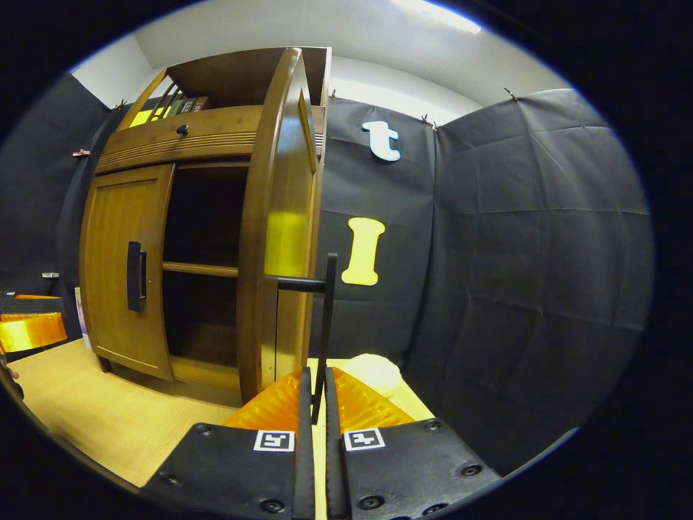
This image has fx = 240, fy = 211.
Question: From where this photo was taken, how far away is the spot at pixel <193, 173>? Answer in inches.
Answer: Approximately 14.8 in.

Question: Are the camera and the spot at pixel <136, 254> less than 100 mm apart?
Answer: No

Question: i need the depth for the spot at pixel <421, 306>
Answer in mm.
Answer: Roughly 1112 mm from the viewpoint.

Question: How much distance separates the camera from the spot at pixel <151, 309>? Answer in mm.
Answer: The spot at pixel <151, 309> sits about 321 mm away.

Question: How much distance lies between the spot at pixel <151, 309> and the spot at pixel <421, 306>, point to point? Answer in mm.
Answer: Roughly 1105 mm in a straight line.

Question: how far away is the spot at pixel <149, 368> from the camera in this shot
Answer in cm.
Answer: 31.9 cm or so.

